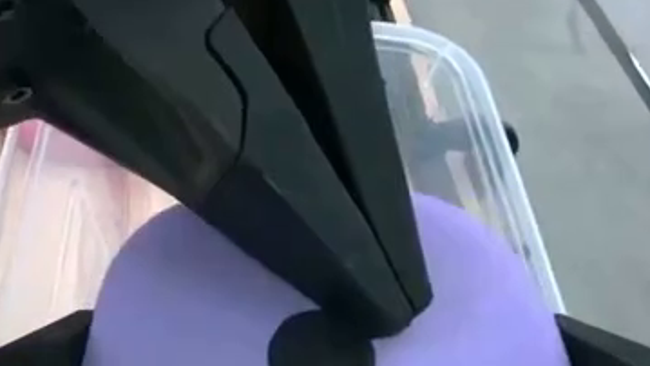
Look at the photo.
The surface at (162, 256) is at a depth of 9.7 cm.
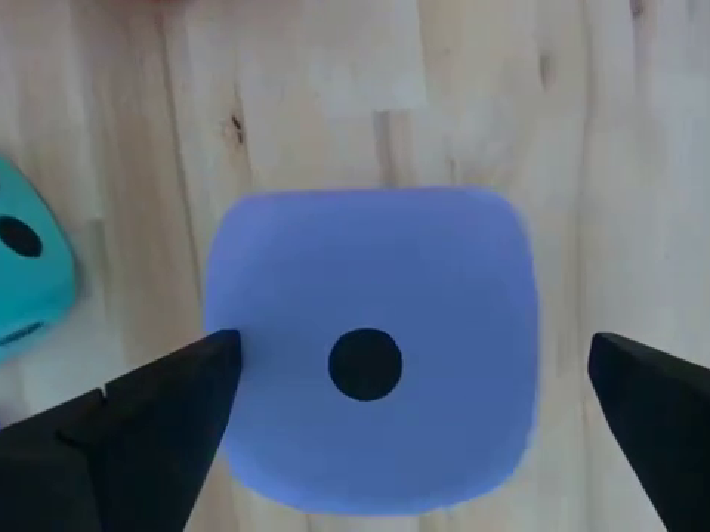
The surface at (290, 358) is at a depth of 10.7 cm.
